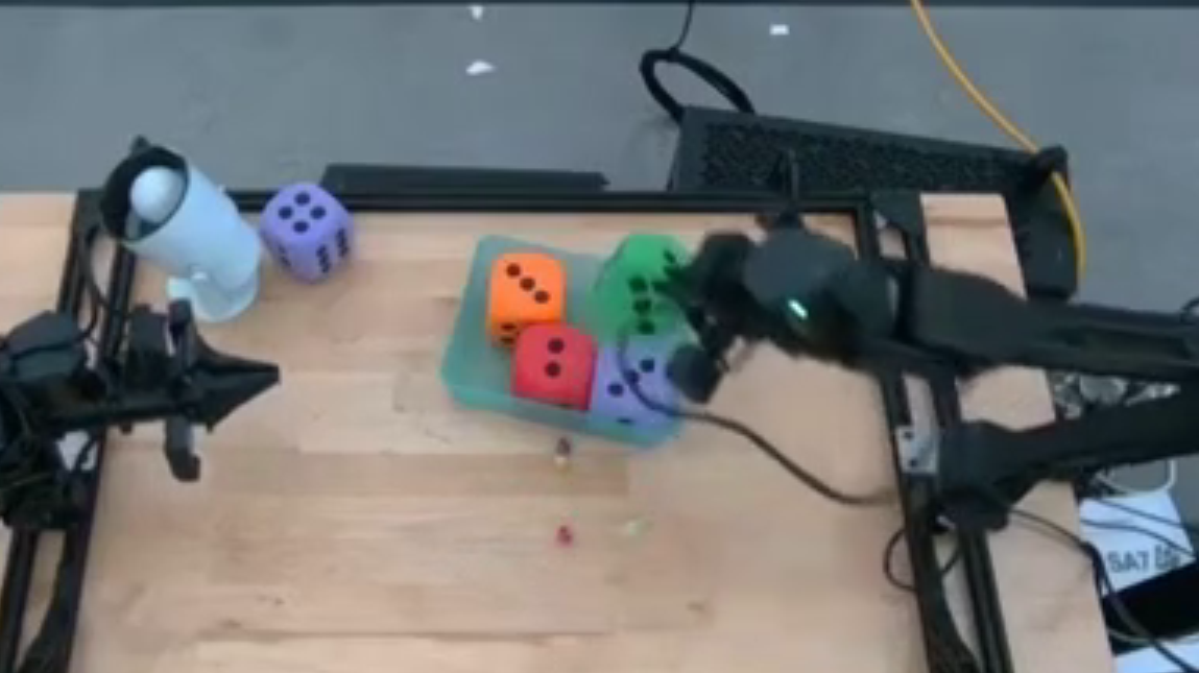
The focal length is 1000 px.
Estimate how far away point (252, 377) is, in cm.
90.7
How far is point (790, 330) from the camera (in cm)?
76.1
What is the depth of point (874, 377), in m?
0.756
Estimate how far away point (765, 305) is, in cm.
76.8
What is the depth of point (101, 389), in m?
0.872
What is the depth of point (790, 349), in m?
0.771
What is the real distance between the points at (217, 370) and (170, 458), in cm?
11.1
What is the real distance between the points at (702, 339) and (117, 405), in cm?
50.6
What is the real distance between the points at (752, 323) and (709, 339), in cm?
4.7
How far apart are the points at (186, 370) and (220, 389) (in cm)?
5.0
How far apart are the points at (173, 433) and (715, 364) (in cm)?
45.2
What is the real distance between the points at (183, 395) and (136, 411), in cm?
4.6
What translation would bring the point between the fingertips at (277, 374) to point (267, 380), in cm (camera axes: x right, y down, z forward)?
-0.6, 0.5, -1.3
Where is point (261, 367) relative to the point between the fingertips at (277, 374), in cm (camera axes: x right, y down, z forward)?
-1.3, -0.6, -0.5
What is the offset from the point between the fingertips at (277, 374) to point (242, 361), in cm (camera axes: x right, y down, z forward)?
-3.1, -1.2, -0.5
